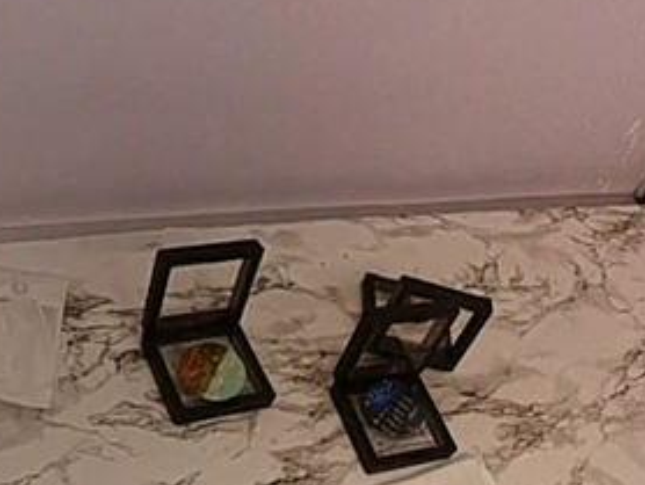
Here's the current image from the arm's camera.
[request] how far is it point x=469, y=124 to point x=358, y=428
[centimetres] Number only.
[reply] 32.3
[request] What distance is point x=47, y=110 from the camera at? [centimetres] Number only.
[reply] 50.7
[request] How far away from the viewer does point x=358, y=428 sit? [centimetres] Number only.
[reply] 50.5
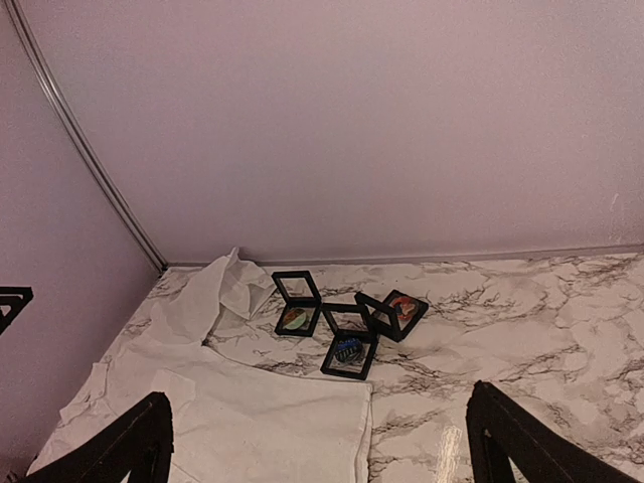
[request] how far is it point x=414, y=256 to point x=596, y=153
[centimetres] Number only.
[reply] 36.6
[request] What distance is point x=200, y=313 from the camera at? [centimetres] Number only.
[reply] 69.0
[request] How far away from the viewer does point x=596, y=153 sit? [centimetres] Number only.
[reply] 37.9
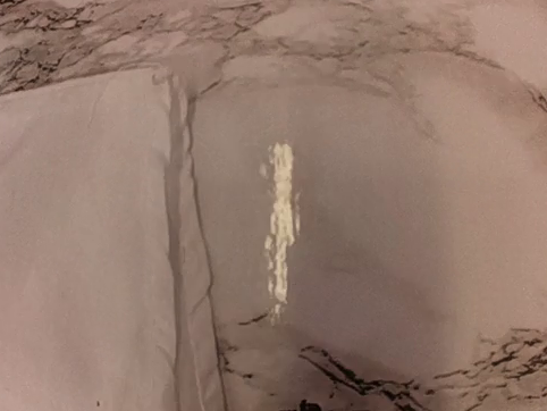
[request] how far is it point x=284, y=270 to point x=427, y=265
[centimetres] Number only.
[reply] 3.8
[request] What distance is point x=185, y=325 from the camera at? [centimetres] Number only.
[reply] 9.7
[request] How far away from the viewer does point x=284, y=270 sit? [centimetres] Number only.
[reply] 10.0
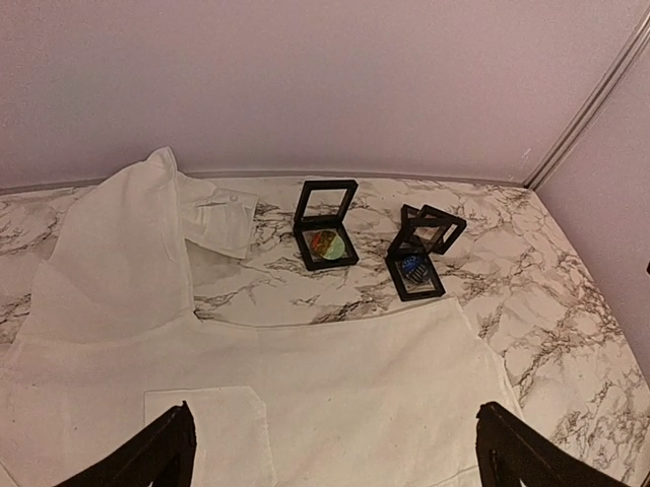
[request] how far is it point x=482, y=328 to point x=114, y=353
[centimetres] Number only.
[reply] 45.9
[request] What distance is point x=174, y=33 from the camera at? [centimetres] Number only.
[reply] 31.1
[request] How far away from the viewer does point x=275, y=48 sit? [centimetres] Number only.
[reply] 37.0
